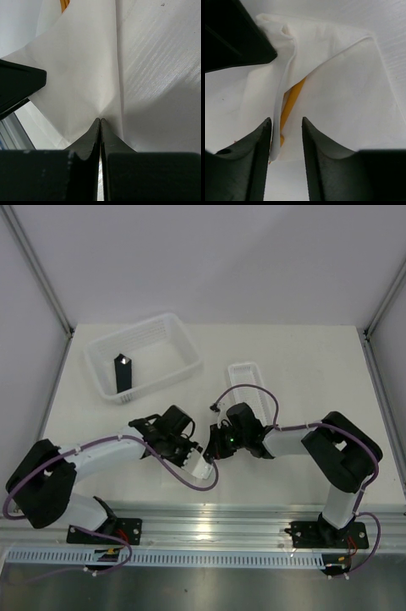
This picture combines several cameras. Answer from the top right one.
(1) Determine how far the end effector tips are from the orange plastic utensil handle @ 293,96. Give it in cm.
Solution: roughly 3.3cm
